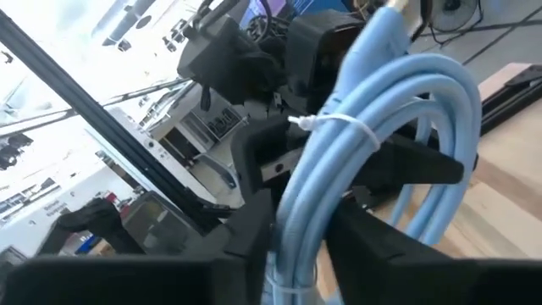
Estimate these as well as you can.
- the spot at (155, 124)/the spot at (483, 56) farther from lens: The spot at (155, 124)
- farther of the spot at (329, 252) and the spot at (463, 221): The spot at (463, 221)
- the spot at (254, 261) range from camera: 3 inches
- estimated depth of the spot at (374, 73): 4 inches
